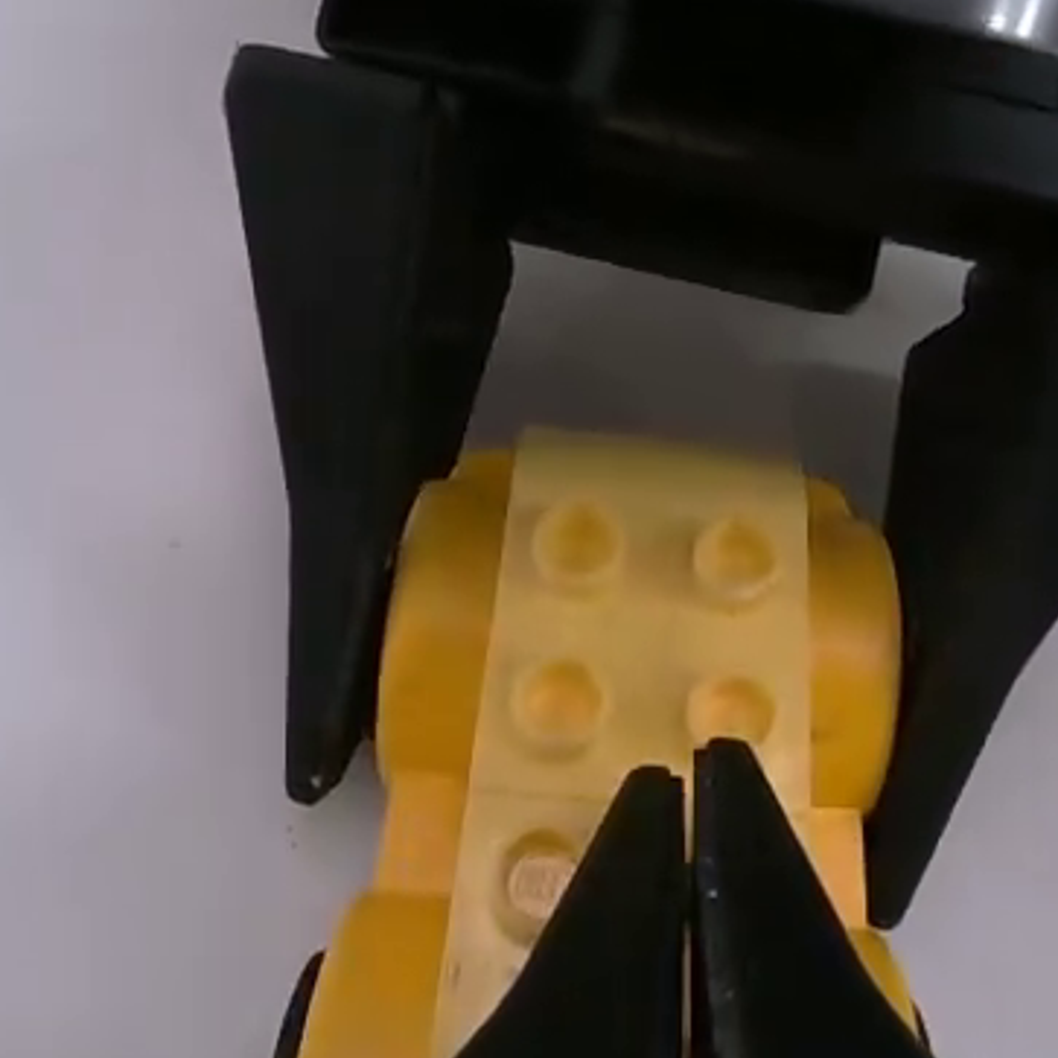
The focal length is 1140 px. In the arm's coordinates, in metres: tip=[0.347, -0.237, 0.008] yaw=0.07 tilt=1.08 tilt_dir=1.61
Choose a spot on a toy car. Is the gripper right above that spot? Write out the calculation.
Toy car: pixel (543, 750)
Going straight down, the gripper lands at: (667, 930)
Offset right in the picture: about -0.012 m
Offset up in the picture: about 0.008 m
Picture right, in the arm's axes = (cos(yaw), sin(yaw)) = (cos(0.07), sin(0.07)) = (0.998, 0.070)
Picture up, in the arm's axes = (-sin(yaw), cos(yaw)) = (-0.070, 0.998)
Move = offset right * picture right + offset up * picture up = -0.012 * (0.998, 0.070) + 0.008 * (-0.070, 0.998) = (-0.013, 0.007) m
New position = tip + move = (0.347, -0.237) + (-0.013, 0.007) = (0.334, -0.230) m
Length of the move = sqrt((-0.013)^2 + 0.007^2) = 0.015 m
Lined up (within 0.02 m)? 0.015 < 0.02, so yes
